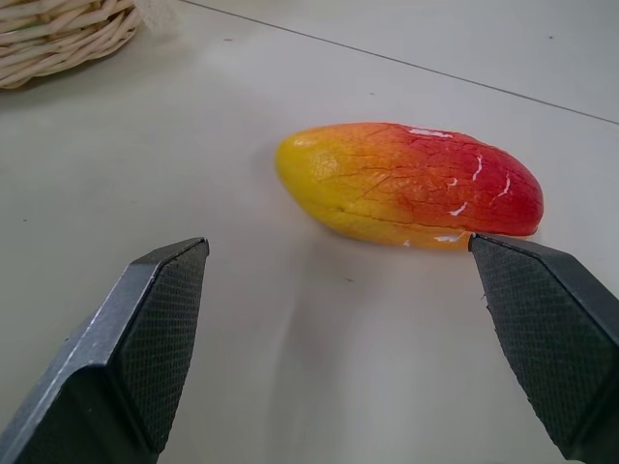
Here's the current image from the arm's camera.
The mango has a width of 4.9 centimetres.
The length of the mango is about 10.9 centimetres.
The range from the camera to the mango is 14.0 centimetres.
